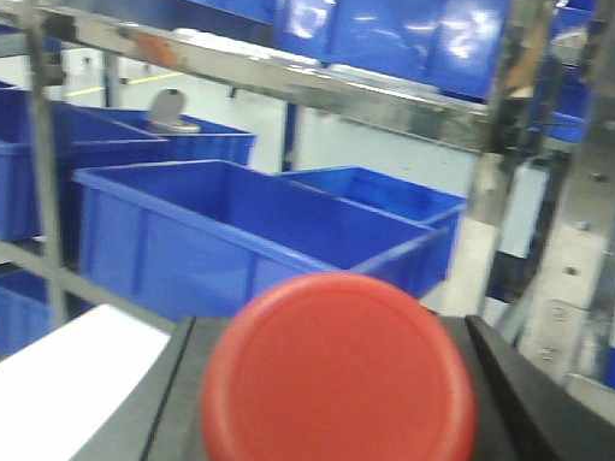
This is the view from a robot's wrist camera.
Depth reading at pixel (x=139, y=252) (centimetres)?

84.0 centimetres.

Compare pixel (x=557, y=279) with pixel (x=330, y=372): which one is closer to the camera?

Pixel (x=330, y=372).

So how far away from us is pixel (x=267, y=366) in this picture (centimetres)?

8.9 centimetres.

Report the point-to-point distance between pixel (x=557, y=279) and pixel (x=99, y=326). Measure in centimetres.

53.4 centimetres.

If I'm looking through this camera, how far away is pixel (x=148, y=361) (centimetres)?

70.8 centimetres.

How far is pixel (x=111, y=321) from me, looking through this camera (centimetres)?

76.4 centimetres.

What depth does the camera see pixel (x=99, y=326) at (centimetres)?

75.3 centimetres.

